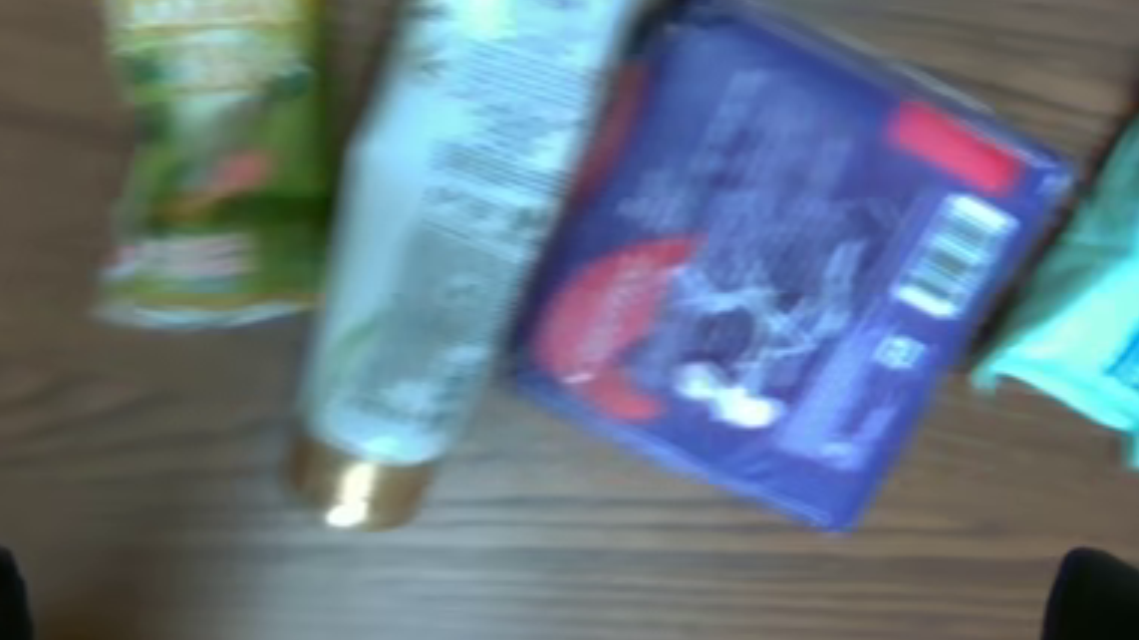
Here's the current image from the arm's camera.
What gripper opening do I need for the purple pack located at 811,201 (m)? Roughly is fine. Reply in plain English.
The purple pack located at 811,201: about 0.12 meters.
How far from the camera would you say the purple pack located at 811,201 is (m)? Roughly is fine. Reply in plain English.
Its depth is about 0.26 meters.
